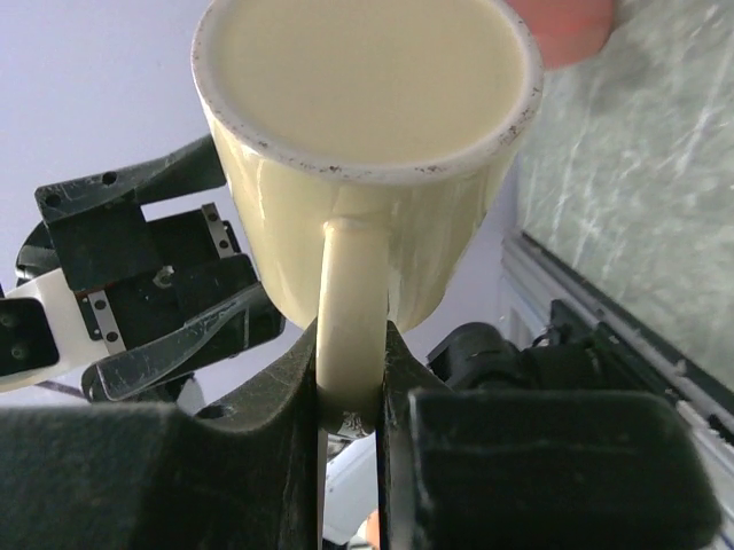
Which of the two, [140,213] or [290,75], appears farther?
[140,213]

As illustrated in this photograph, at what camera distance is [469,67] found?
10.0 centimetres

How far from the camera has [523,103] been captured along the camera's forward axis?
9.6 centimetres

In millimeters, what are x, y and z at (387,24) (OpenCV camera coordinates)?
(3, -58, 105)

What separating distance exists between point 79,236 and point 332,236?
22.4cm

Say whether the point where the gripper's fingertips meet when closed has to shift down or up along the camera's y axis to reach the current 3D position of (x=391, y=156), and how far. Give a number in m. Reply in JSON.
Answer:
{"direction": "up", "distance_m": 0.040}

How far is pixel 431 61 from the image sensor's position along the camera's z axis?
0.10 meters

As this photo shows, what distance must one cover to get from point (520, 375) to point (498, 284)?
0.34 metres

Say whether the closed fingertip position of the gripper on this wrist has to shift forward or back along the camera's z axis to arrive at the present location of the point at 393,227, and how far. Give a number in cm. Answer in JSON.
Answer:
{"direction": "back", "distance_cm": 5.1}

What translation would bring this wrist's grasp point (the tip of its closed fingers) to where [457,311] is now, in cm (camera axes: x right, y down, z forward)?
(13.3, 4.6, 56.9)

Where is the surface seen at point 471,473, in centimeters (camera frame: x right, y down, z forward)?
(0.6, 1.4, 3.0)

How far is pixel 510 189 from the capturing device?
64.6 centimetres

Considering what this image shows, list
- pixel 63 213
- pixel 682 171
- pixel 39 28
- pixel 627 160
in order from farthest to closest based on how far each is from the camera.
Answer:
pixel 39 28 → pixel 627 160 → pixel 682 171 → pixel 63 213

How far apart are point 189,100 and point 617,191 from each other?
51.5 cm

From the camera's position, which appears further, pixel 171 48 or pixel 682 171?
pixel 171 48

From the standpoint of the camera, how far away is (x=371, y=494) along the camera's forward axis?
15.44 inches

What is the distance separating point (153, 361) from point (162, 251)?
69 mm

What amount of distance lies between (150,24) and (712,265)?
633mm

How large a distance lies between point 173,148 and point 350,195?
60.0 cm

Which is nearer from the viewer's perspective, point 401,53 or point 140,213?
point 401,53

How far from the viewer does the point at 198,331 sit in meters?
0.24

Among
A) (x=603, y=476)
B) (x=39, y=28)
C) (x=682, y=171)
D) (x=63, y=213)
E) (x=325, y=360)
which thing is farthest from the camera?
(x=39, y=28)

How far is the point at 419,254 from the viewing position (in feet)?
0.37

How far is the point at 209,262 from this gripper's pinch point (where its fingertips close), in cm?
15.9

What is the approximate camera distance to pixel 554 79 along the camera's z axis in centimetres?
46.6

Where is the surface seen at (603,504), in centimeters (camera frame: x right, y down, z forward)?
(1.5, 1.5, 2.9)

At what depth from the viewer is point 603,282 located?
40.3cm
